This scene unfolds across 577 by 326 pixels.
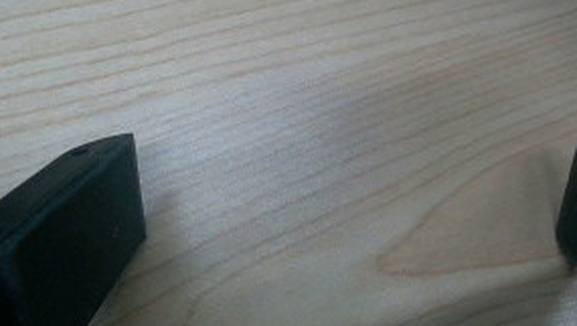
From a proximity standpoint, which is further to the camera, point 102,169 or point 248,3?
point 248,3

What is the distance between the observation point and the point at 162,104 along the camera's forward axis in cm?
11.3

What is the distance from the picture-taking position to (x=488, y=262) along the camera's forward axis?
9.4 cm

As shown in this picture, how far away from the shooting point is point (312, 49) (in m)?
0.118

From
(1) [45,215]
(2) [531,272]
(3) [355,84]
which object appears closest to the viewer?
(1) [45,215]

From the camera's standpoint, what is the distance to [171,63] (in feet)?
0.385

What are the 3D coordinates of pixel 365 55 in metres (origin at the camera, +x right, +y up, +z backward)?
(0.021, 0.029, -0.116)

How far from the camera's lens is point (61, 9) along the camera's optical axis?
0.126 m

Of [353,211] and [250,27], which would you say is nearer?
[353,211]

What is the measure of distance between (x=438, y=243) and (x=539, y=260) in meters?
0.022

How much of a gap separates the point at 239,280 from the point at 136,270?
0.022 meters

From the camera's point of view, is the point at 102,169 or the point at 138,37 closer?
the point at 102,169

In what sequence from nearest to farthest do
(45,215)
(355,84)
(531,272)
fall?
1. (45,215)
2. (531,272)
3. (355,84)

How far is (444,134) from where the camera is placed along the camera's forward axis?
10.7 centimetres

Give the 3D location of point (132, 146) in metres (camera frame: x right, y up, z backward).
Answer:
(-0.029, 0.003, -0.084)

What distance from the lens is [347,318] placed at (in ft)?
0.300

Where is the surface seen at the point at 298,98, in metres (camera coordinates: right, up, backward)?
(0.003, 0.017, -0.112)

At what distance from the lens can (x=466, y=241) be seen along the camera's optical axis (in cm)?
9.6

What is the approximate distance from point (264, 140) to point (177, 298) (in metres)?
0.040

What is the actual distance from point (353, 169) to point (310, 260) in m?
0.024

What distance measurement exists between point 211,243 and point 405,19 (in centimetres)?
8.0

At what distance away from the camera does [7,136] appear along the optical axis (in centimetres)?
11.1

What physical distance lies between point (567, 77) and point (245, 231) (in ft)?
0.302
